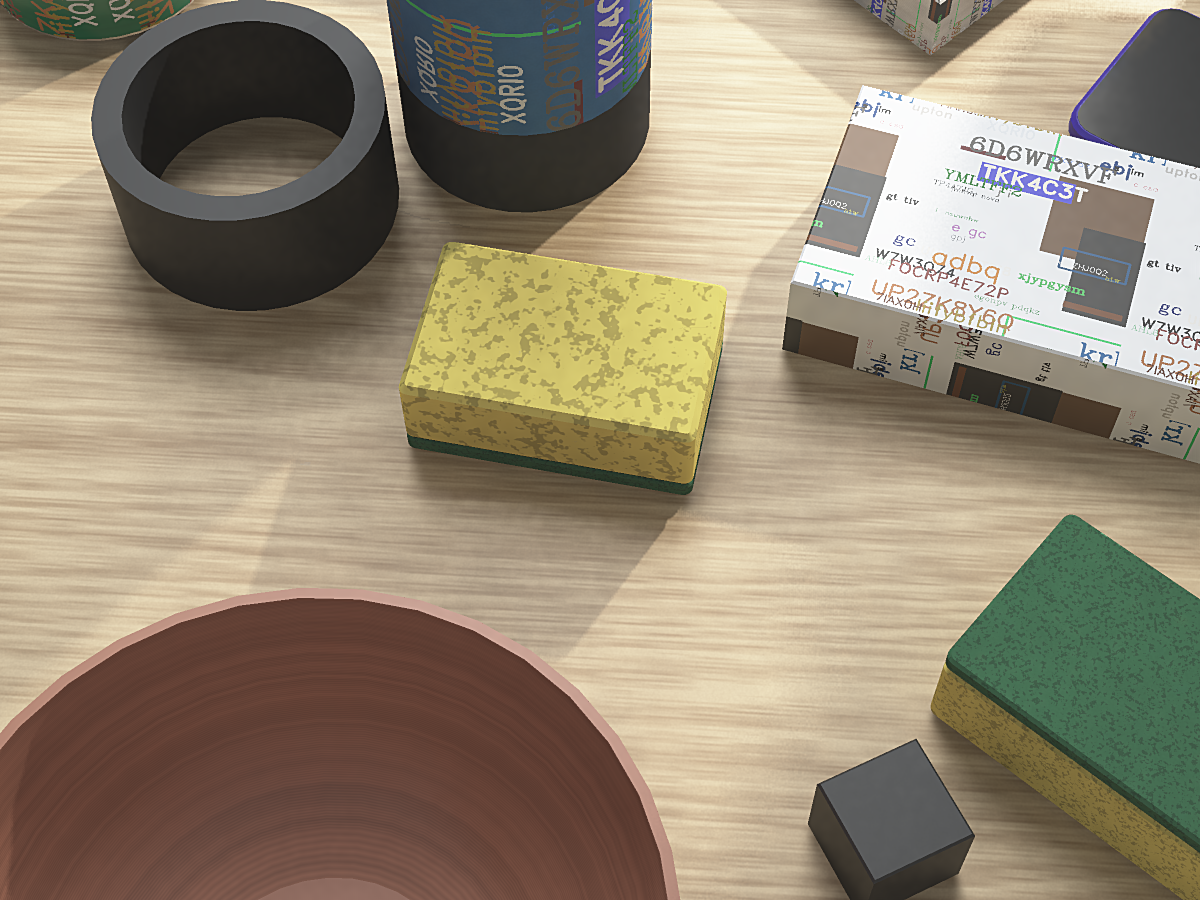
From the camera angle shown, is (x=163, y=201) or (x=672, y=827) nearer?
(x=672, y=827)

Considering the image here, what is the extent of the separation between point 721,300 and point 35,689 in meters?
0.24

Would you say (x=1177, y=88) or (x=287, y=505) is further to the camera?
(x=1177, y=88)

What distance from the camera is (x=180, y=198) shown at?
60.6 centimetres

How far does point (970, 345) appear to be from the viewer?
0.60m

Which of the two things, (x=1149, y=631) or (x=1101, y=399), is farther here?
(x=1101, y=399)

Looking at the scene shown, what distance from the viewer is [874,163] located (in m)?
0.62

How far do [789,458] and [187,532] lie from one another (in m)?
0.19

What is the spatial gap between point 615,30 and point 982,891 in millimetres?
285

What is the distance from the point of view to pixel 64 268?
0.65m

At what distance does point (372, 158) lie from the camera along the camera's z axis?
0.62m

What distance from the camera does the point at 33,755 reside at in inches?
19.42

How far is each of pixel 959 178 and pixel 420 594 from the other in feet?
0.72

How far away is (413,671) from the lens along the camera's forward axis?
51.9 cm

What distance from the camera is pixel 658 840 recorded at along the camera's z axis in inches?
18.44

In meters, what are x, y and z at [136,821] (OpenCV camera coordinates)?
(-0.126, 0.101, 0.520)

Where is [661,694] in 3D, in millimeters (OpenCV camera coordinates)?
(18, 72, 567)
